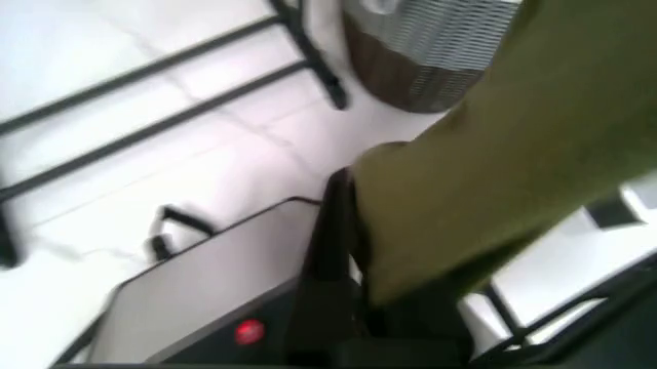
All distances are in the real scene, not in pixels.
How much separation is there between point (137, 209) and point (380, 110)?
57.2 centimetres

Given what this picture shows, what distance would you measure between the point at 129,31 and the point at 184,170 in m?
0.387

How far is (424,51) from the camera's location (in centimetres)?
58.3

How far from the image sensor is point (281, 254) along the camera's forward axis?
425 millimetres

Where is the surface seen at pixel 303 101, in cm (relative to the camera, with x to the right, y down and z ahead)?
(-5.6, -19.7, 77.4)

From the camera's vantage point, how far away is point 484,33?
0.533 meters

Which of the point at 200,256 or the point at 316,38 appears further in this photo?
the point at 316,38

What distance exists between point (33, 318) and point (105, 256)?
15.1cm

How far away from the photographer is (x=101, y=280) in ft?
2.068

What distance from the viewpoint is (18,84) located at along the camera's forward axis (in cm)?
72.6

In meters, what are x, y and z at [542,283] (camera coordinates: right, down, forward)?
(0.455, 0.206, 0.700)

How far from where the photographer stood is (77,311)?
612mm

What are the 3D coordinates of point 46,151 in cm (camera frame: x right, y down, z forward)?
(-58.9, -7.4, 68.8)

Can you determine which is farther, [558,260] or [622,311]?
[558,260]

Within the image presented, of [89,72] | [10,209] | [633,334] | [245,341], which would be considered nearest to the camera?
[633,334]

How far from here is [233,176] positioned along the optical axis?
71.3 centimetres

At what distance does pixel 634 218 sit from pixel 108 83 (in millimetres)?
1128

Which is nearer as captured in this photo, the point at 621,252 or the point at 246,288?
the point at 246,288

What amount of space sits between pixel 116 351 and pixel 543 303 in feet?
2.510

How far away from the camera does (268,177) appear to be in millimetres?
719

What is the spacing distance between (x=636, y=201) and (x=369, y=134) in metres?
0.533

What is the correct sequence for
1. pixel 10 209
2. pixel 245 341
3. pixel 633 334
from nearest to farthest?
pixel 633 334 < pixel 245 341 < pixel 10 209

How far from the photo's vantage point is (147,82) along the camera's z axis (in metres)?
0.750
